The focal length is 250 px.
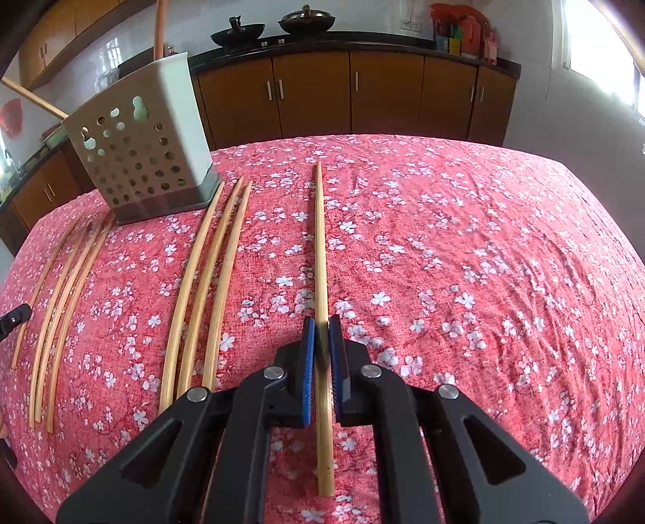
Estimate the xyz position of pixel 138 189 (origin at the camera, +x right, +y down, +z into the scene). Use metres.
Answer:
(-0.178, -0.071, 0.185)

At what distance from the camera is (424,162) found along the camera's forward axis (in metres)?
0.254

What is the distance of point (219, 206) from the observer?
213 mm

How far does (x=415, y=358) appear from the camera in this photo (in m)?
0.117

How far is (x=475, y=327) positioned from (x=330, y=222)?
0.419ft

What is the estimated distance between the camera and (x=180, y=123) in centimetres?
15.2

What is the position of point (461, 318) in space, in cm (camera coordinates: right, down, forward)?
(8.3, 3.4, 12.9)

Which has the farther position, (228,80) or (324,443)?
(228,80)

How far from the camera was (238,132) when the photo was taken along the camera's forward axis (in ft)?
3.801

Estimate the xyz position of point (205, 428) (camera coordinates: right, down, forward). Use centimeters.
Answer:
(-3.5, 4.9, 5.6)

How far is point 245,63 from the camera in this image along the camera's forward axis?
877 mm

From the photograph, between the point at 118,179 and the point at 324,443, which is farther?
the point at 118,179

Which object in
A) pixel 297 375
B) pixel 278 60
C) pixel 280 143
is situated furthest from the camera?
pixel 278 60

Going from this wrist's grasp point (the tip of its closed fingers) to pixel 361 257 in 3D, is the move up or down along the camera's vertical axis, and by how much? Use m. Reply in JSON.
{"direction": "up", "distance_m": 0.039}

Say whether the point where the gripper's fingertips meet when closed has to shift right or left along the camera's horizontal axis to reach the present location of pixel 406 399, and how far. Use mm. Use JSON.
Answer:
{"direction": "right", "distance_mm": 24}

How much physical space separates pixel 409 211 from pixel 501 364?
0.451 feet

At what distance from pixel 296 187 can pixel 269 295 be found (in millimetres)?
117

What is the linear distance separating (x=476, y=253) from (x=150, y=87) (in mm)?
276

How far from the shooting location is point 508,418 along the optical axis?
0.085 meters

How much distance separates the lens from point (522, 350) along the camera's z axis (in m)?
0.109

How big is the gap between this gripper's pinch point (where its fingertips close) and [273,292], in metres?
0.041

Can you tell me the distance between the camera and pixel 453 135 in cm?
129.2

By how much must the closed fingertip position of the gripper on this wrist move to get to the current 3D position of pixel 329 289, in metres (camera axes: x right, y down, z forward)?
(0.003, -0.020, 0.020)

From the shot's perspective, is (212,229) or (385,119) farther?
(385,119)

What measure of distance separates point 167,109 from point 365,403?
0.712 feet

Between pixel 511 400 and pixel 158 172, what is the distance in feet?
1.016

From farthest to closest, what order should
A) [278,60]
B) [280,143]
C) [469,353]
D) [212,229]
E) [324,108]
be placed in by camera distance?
1. [324,108]
2. [278,60]
3. [280,143]
4. [212,229]
5. [469,353]
